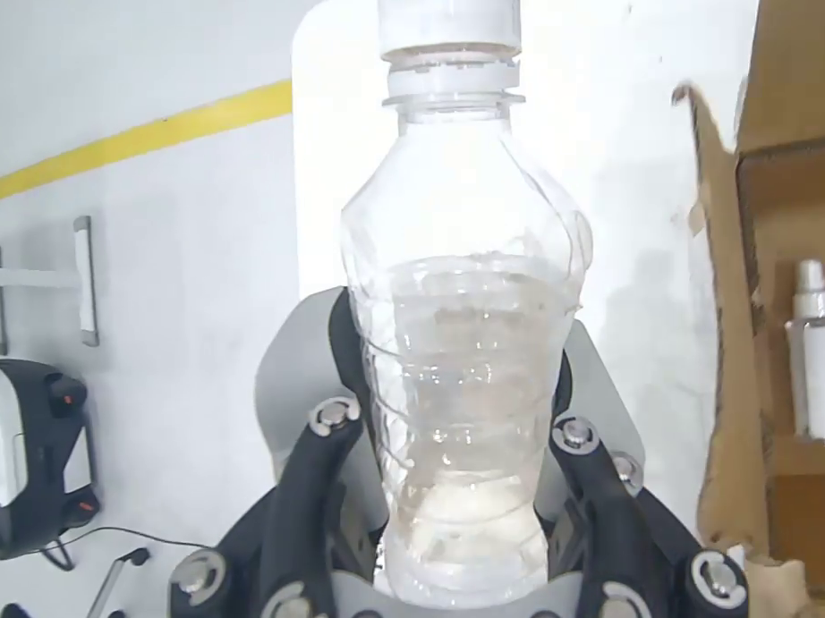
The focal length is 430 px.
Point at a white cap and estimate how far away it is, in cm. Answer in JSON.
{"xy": [426, 10], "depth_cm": 8.1}
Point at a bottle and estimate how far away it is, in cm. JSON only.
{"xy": [820, 334], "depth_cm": 30.6}
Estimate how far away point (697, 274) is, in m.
0.366
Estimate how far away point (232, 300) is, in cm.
131.1
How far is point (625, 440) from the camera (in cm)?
9.6
